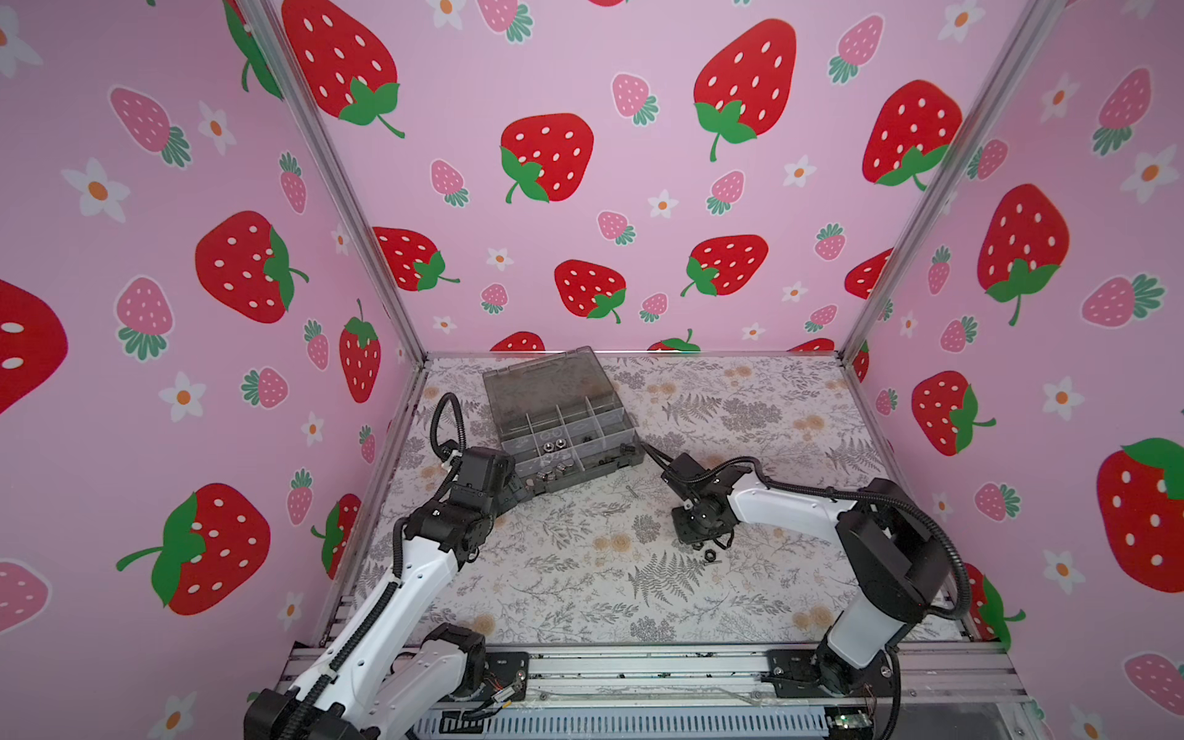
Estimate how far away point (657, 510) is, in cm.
95.1
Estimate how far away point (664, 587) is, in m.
0.850
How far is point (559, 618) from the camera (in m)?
0.817
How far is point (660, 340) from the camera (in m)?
1.243
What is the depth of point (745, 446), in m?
1.050
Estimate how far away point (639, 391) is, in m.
1.158
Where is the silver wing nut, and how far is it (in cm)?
(547, 476), 98.2 cm
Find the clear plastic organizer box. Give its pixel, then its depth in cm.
(564, 422), 102.2 cm
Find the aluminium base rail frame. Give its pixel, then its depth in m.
(564, 692), 0.744 m
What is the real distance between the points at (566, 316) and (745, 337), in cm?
49.0
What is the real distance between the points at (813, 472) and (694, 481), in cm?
41.6
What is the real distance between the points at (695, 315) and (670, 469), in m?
0.557
